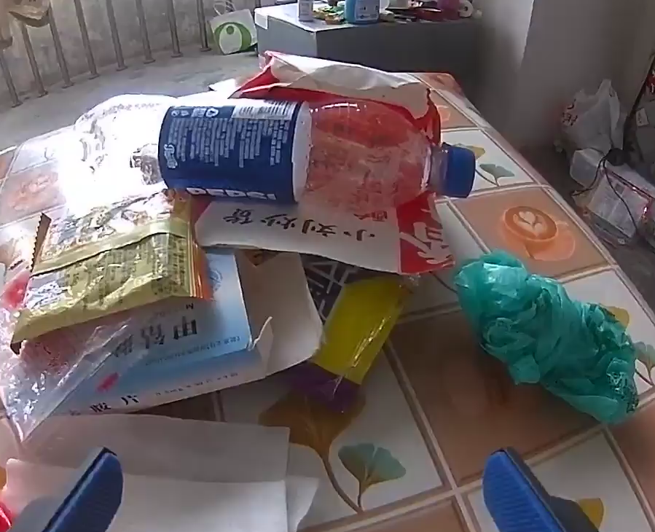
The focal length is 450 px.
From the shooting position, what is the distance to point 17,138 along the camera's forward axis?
60.78 inches

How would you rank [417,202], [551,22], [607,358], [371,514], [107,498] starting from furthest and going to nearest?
[551,22] > [417,202] > [607,358] > [371,514] > [107,498]

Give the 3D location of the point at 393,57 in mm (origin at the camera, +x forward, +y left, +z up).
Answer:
(1086, -177, 554)

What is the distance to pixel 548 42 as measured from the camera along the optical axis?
1.130 metres

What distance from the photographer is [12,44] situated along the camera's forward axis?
1632 millimetres

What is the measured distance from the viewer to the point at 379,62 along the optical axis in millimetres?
1077

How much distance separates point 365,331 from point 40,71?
2422 mm

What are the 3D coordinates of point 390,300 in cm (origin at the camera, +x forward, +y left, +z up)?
(21.7, -3.1, -1.6)

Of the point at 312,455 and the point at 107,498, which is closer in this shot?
the point at 107,498

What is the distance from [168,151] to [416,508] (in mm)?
221

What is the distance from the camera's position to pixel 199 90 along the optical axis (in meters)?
1.701

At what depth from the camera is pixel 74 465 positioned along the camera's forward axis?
172mm

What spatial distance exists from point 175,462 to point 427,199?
21.5 cm

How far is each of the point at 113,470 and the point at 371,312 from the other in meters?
0.145

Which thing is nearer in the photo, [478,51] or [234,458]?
[234,458]

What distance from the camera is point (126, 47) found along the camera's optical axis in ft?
6.429

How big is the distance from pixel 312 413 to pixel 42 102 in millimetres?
2325

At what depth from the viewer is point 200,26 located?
80.87 inches

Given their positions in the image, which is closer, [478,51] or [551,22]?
[551,22]

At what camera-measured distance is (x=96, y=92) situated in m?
1.804

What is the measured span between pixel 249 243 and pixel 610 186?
1269 mm

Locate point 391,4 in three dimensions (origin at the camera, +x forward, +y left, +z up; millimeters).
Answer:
(1082, -184, 730)

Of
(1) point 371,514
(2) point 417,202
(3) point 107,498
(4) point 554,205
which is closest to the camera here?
(3) point 107,498
